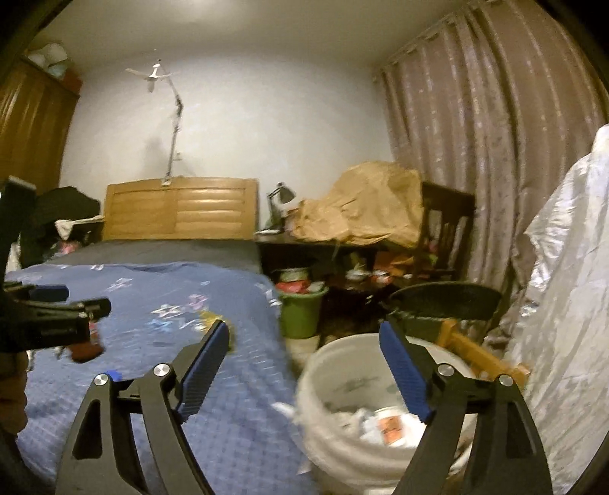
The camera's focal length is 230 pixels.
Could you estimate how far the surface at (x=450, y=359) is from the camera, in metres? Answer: That's 0.291 m.
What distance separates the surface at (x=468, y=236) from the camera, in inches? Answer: I'd say 42.0 in.
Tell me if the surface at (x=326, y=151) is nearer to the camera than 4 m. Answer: Yes.
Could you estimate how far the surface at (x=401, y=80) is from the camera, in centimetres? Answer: The surface at (x=401, y=80) sits about 154.8 cm away.
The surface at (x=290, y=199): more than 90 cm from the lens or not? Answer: Yes.
